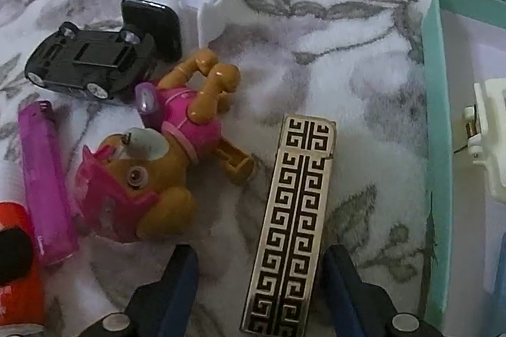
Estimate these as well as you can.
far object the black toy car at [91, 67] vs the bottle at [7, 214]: black toy car
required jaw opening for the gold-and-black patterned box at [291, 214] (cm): 2.0
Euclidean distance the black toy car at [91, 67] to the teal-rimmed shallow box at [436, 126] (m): 0.146
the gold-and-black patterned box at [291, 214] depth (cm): 11.8
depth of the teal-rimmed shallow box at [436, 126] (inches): 5.1
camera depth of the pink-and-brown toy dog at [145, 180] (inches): 4.4
